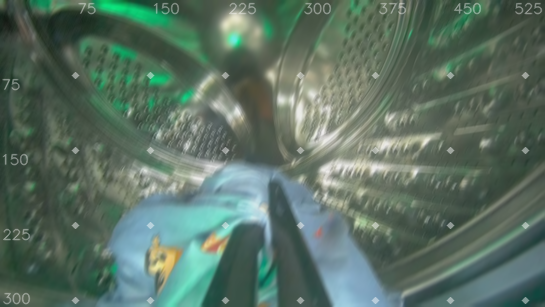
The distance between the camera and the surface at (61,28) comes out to 221 millimetres.
